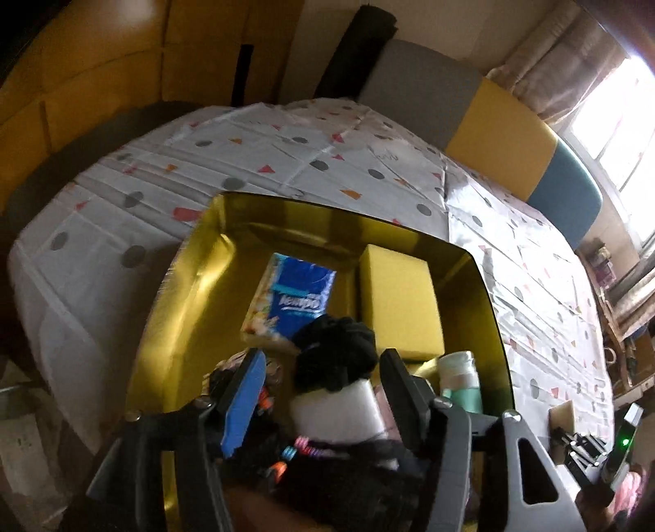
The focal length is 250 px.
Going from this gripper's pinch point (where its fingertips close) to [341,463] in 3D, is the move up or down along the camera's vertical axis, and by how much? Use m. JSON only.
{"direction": "down", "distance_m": 0.065}

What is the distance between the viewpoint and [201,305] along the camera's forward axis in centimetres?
19.4

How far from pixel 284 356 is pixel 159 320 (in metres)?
0.093

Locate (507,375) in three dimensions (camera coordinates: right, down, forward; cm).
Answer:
(16.3, 7.9, 16.8)

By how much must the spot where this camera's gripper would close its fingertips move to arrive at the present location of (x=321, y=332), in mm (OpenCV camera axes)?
(0, -7, 16)

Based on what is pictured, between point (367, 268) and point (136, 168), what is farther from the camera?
point (136, 168)

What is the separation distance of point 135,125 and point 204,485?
2.089 feet

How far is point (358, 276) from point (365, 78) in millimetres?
934

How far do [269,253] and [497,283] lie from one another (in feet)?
1.120

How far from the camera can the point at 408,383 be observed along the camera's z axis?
0.277 feet

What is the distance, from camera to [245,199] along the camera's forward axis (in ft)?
0.717

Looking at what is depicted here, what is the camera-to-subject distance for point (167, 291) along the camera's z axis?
0.146m

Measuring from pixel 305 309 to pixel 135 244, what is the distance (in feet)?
0.629

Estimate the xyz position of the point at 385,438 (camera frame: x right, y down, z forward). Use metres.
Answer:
(0.040, 0.096, 0.133)

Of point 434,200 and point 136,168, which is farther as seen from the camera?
point 434,200

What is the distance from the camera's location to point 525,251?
0.462m

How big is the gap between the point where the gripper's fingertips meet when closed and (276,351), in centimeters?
5.9

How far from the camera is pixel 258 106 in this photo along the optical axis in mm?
477

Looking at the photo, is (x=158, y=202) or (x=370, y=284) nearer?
(x=370, y=284)

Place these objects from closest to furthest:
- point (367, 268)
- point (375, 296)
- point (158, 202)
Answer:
point (375, 296)
point (367, 268)
point (158, 202)

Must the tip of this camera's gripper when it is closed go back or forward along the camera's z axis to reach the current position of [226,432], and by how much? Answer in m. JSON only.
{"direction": "back", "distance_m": 0.065}

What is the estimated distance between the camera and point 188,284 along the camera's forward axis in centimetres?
18.2

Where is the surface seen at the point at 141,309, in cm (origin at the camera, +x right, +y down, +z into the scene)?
(-15.4, 2.1, 17.5)

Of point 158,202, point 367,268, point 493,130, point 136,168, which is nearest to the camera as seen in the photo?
point 367,268

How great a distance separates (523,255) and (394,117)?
0.652 m

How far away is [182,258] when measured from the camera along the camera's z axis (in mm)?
163

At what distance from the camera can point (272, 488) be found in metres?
0.105
